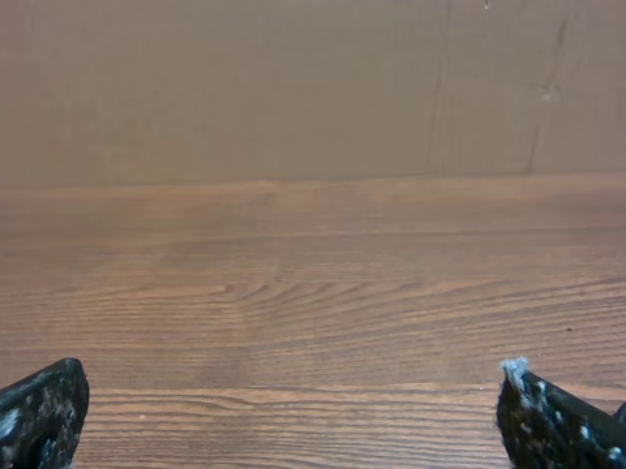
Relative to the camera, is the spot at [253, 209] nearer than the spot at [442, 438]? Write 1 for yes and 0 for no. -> 0
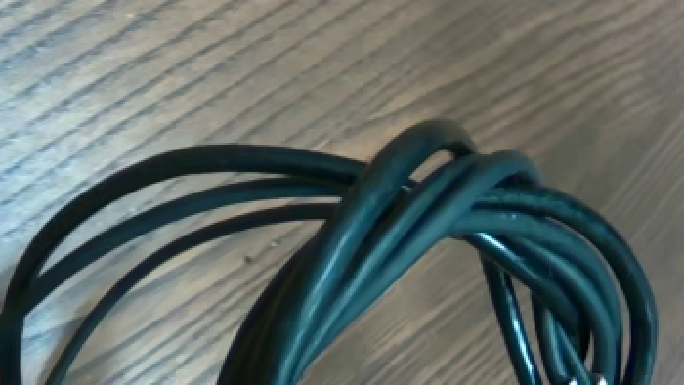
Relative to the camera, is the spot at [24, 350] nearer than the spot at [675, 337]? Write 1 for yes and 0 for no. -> 1
